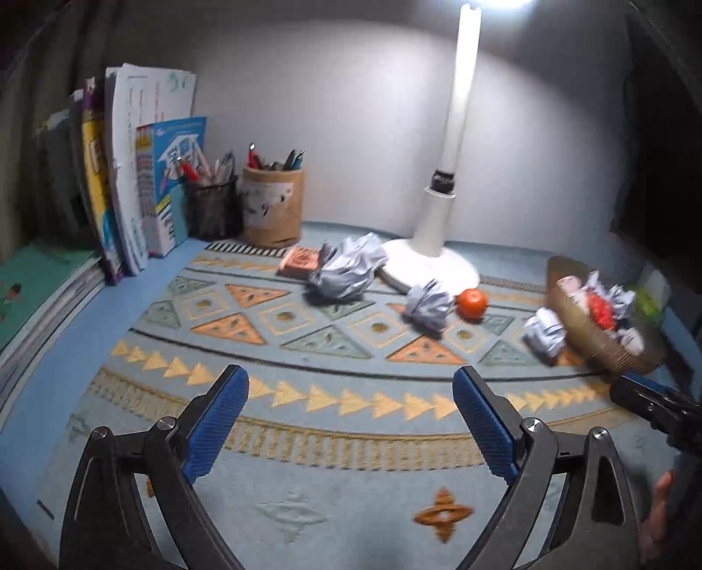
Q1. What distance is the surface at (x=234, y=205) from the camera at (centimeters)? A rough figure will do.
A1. The range from the camera to the surface at (x=234, y=205) is 40 centimeters.

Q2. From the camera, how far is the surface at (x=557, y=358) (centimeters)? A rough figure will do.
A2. In this image, the depth of the surface at (x=557, y=358) is roughly 26 centimeters.

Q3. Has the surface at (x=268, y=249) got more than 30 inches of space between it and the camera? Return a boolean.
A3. False

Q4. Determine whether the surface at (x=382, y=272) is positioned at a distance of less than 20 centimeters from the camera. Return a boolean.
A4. False

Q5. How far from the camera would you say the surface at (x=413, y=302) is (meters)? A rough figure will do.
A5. Relative to the camera, the surface at (x=413, y=302) sits at a depth of 0.28 meters.

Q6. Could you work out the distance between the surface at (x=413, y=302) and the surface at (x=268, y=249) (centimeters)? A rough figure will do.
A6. A string stretched from the surface at (x=413, y=302) to the surface at (x=268, y=249) would measure 23 centimeters.

